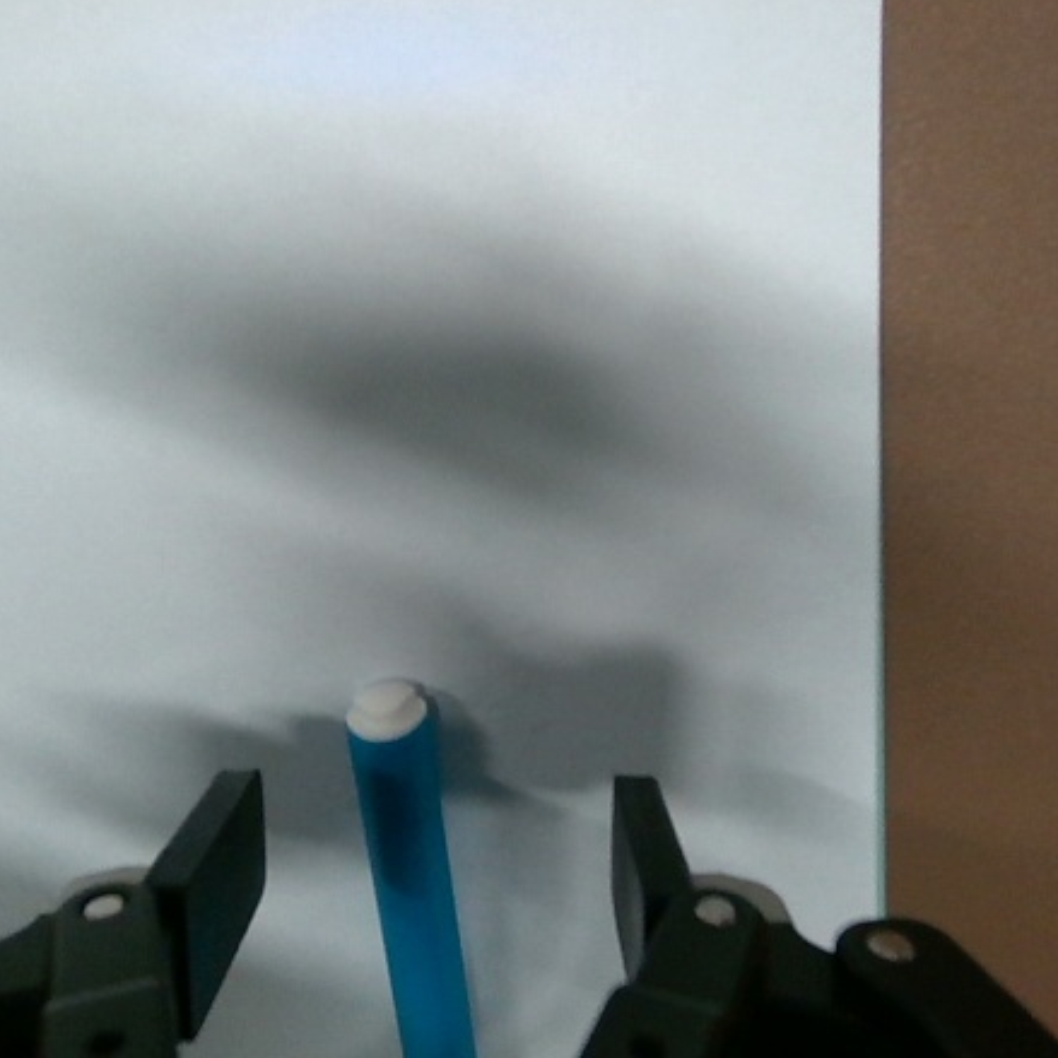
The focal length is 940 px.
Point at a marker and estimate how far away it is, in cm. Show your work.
Pixel: (408, 890)
Edge pixels: (372, 874), (448, 866)
Apparent span = sqrt((448 - 372)**2 + (874 - 866)**2) = 76 px
True span ~ 1.5 cm
Depth = focal length * true span / apparent span = 940 * 1.5 / 76 = 18.6 cm
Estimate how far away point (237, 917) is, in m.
0.14
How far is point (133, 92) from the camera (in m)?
0.15
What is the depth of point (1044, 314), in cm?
16.4
